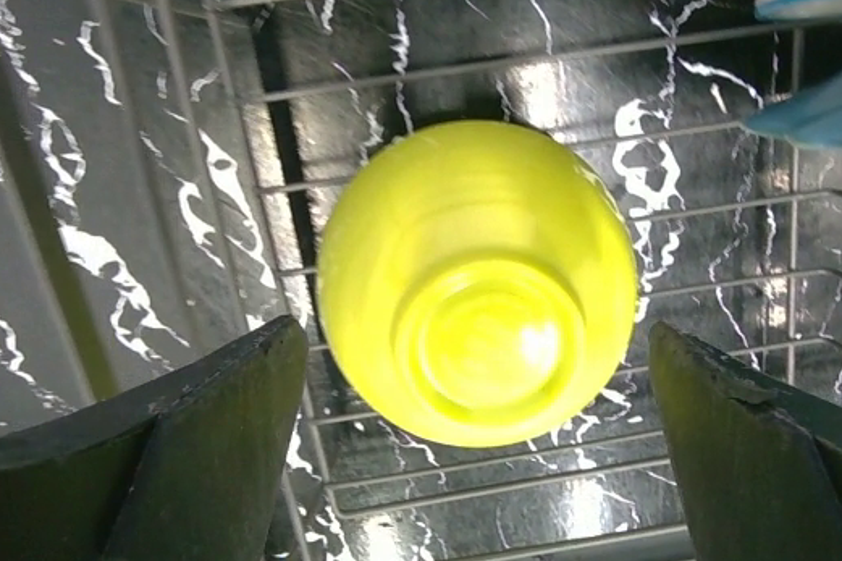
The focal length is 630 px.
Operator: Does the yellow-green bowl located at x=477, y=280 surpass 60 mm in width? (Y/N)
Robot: Y.
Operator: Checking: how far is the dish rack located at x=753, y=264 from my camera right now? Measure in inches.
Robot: The depth is 10.3 in.
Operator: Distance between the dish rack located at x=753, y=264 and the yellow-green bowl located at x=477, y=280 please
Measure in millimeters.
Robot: 148 mm
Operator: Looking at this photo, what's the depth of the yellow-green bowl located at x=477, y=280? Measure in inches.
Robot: About 6.5 in.
